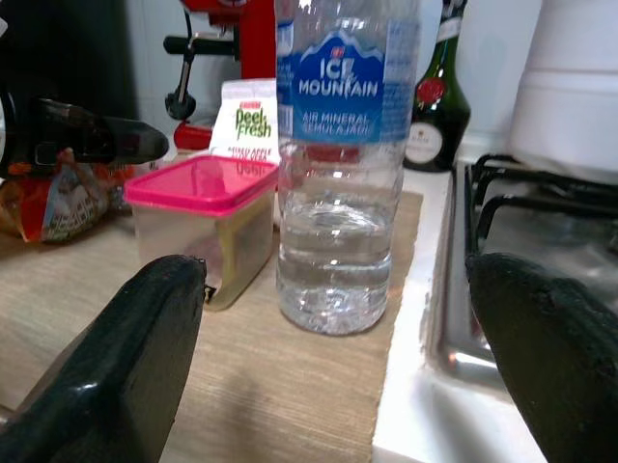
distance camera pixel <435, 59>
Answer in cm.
The depth is 45.8 centimetres.
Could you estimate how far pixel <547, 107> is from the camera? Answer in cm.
It's roughly 33.8 centimetres from the lens.
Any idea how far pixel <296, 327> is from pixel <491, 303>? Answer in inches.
Estimated: 4.7 inches.
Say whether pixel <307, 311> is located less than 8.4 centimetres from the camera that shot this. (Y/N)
N
